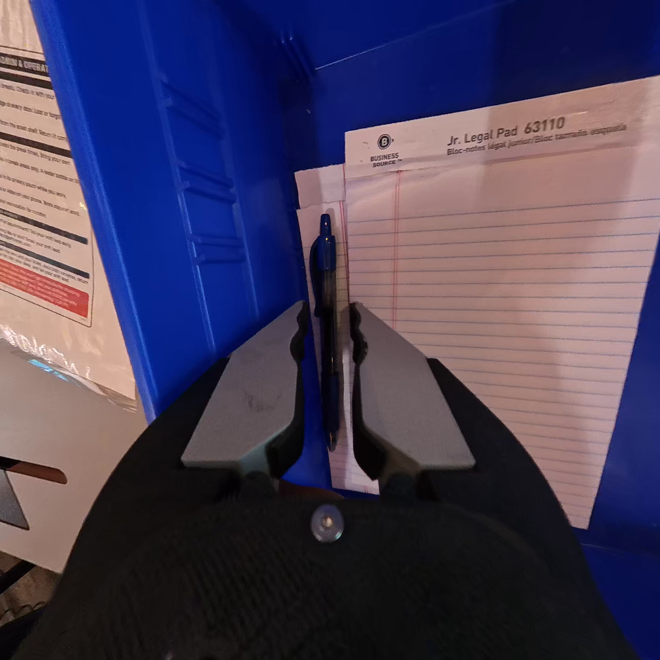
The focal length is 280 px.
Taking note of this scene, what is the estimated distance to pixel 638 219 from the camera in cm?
11.6

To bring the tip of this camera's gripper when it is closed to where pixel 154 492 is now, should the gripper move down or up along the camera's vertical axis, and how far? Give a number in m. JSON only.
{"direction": "down", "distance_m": 0.048}

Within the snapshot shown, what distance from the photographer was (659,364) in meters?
0.127

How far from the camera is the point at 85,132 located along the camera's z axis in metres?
0.067

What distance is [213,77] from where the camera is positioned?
0.335 ft

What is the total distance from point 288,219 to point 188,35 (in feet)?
0.244

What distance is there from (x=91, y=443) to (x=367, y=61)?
374 millimetres

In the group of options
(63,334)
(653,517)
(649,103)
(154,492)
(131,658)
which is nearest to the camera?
(131,658)

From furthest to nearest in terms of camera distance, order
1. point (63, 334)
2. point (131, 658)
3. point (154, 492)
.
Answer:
point (63, 334), point (154, 492), point (131, 658)

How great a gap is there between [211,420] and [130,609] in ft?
0.120

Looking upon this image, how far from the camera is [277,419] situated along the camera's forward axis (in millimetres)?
73

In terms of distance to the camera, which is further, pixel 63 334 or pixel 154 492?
pixel 63 334

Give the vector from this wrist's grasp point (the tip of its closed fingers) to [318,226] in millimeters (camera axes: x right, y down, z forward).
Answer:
(-6, -43, 1)

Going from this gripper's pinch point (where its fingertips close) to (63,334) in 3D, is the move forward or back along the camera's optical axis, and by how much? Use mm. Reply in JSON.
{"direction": "forward", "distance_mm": 88}

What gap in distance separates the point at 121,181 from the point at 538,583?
0.404 ft

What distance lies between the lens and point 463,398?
0.261ft

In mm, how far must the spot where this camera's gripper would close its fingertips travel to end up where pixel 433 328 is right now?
58

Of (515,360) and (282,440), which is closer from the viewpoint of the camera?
(282,440)

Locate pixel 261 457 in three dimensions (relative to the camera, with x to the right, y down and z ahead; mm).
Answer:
(-16, 30, 66)

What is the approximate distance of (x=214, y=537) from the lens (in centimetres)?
4.8

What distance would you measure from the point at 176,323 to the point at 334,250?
0.290 ft

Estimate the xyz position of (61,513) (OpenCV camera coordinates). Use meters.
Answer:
(-0.316, 0.215, 0.326)

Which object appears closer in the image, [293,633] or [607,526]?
[293,633]

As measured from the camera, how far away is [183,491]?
58mm

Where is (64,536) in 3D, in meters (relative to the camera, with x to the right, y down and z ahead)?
(-0.323, 0.251, 0.337)

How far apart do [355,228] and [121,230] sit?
0.346ft

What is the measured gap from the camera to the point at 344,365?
0.555 feet
